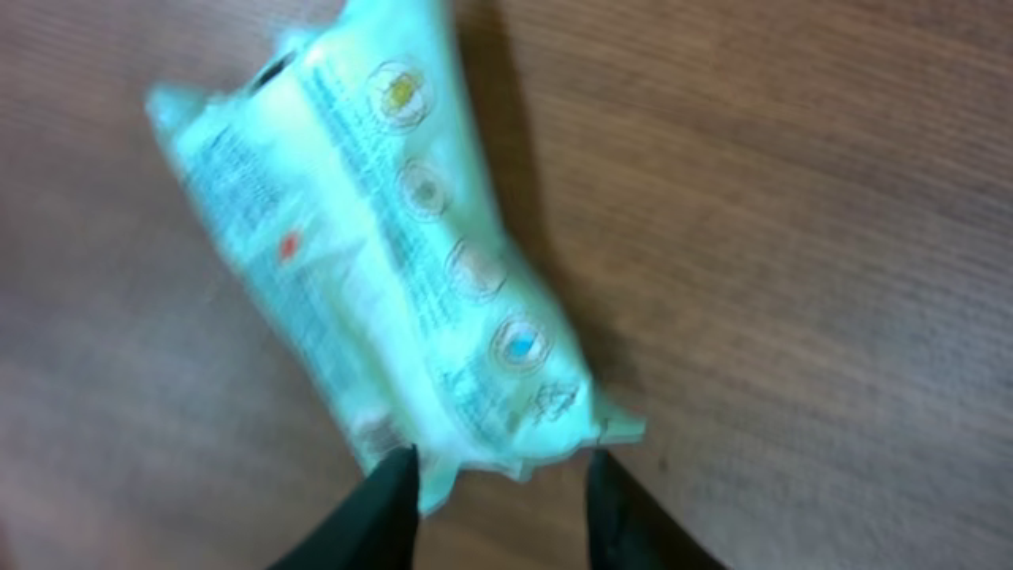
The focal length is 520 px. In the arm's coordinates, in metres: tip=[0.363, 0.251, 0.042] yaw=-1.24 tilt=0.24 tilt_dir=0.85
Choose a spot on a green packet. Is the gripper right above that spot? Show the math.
Green packet: at (328, 163)
Spot straight below the gripper: (515, 406)
Error right in the image ~ -0.041 m
Error up in the image ~ 0.056 m
Image right, in the arm's axes = (cos(yaw), sin(yaw)) = (cos(-1.24), sin(-1.24)) = (0.325, -0.946)
Image up, in the arm's axes = (-sin(yaw), cos(yaw)) = (0.946, 0.325)
Move = error right * image right + error up * image up = -0.041 * (0.325, -0.946) + 0.056 * (0.946, 0.325) = (0.040, 0.057) m
New position = tip + move = (0.363, 0.251) + (0.040, 0.057) = (0.403, 0.308) m
Length of the move = sqrt(0.040**2 + 0.057**2) = 0.070 m
Lined up (within 0.02 m)? 0.070 >= 0.02, so no
